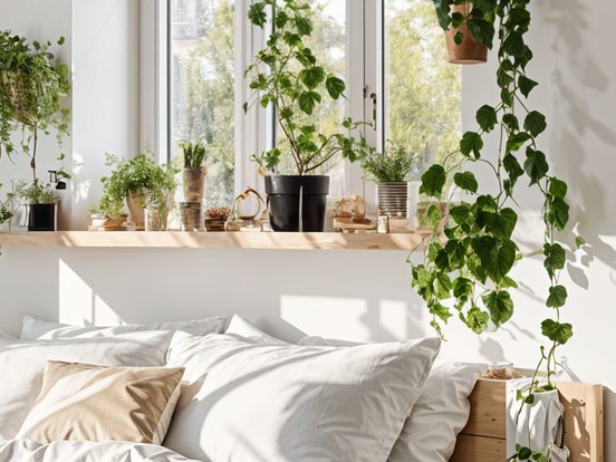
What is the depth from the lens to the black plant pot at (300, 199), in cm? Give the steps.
Edge pixels: (265, 191), (328, 191)
Real span across the line of sight: about 18.5 cm
Apparent span = 328 - 265 = 63 px
Focal length: about 1610 px
Distance = focal length * real span / apparent span = 1610 * 18.5 / 63 = 472.8 cm
